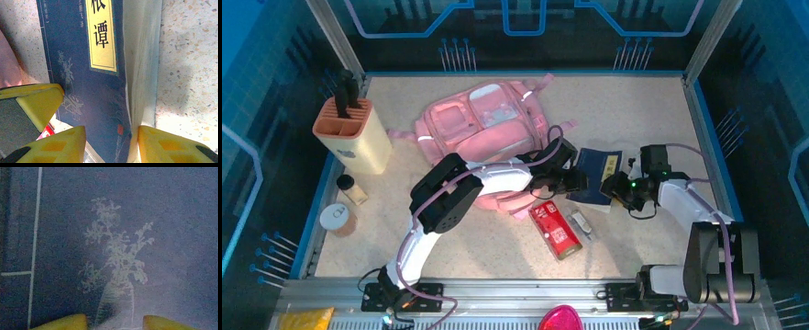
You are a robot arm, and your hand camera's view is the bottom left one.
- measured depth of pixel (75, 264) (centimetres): 9.0
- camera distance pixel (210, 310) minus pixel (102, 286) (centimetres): 2.3
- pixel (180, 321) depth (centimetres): 11.5
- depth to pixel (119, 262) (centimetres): 9.8
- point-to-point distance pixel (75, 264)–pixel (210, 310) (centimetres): 6.5
